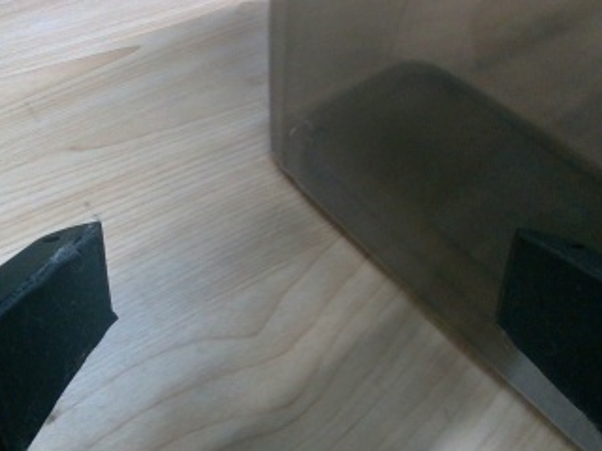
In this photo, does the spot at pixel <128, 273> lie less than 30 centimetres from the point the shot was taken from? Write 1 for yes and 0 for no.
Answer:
1
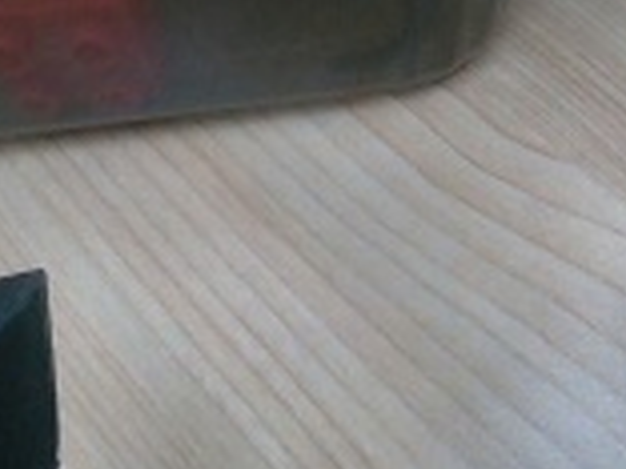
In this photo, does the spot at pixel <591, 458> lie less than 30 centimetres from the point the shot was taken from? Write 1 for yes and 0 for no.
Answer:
1
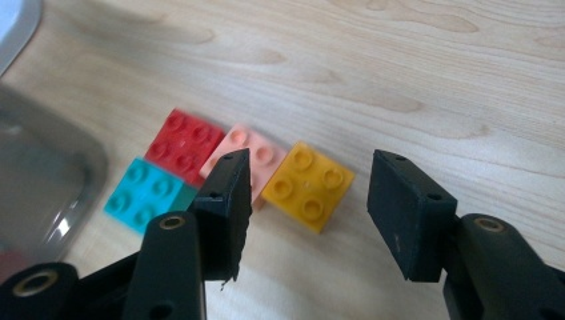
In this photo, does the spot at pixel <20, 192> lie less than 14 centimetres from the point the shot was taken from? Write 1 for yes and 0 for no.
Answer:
0
